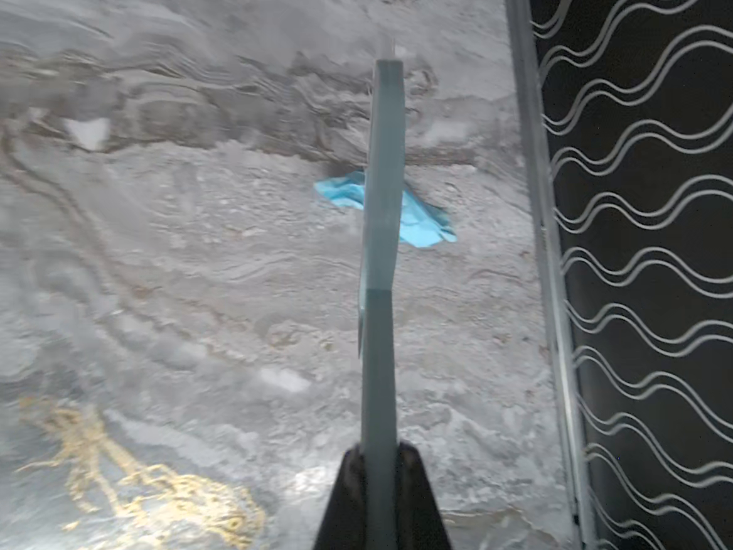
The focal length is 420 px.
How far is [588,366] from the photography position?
37.5 cm

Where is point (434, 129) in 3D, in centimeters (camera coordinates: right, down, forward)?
(4.9, -9.9, 29.6)

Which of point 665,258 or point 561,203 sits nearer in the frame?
point 665,258

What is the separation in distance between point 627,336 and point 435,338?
15.5 cm

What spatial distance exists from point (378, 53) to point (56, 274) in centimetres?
23.4

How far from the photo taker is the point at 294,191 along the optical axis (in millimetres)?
273

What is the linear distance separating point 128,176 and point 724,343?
366 mm

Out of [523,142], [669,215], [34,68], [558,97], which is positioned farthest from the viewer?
[558,97]

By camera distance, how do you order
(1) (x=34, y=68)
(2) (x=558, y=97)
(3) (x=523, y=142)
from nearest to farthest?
(1) (x=34, y=68), (3) (x=523, y=142), (2) (x=558, y=97)

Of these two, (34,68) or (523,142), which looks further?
(523,142)

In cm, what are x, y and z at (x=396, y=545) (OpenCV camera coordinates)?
(0.5, 4.4, 7.8)

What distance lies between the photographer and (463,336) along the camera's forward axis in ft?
1.016

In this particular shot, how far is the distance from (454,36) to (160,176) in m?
0.223

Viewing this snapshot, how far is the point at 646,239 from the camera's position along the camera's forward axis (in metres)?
0.292

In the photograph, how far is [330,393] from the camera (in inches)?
11.28

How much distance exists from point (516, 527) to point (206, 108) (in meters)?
0.351

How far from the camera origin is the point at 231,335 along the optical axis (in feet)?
0.879

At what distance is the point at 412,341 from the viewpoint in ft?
0.982

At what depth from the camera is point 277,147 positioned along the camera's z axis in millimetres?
268

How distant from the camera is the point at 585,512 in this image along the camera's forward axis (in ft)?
1.311

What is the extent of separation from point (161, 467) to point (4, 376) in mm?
96

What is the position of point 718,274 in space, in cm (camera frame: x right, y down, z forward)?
(21.1, -0.1, 24.6)

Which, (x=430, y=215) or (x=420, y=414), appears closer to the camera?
(x=430, y=215)
